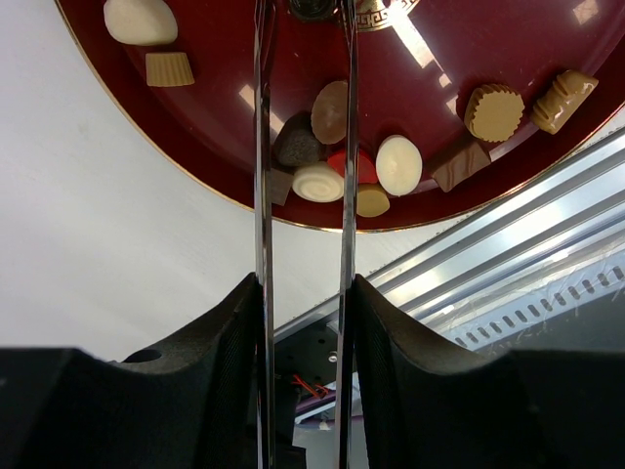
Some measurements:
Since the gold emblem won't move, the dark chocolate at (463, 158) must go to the left in the image to meet it.
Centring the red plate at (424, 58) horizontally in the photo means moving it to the left.
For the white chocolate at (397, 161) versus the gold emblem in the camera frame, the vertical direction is down.
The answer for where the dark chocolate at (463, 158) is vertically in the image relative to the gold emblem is down.
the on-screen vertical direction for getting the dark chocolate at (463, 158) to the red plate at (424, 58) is up
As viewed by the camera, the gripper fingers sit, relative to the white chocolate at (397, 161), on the left.
